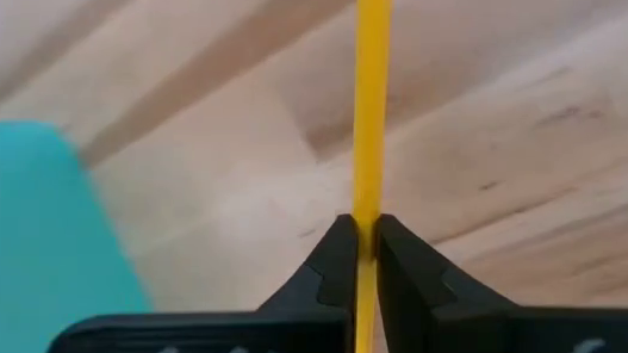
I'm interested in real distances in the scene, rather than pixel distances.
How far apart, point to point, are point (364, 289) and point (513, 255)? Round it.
approx. 7 cm
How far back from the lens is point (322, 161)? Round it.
approx. 15 cm
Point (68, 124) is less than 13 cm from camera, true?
no
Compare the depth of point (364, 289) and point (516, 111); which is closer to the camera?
point (364, 289)
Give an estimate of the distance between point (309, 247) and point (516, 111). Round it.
approx. 9 cm
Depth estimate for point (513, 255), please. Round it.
approx. 14 cm
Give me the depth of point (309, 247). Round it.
approx. 16 cm
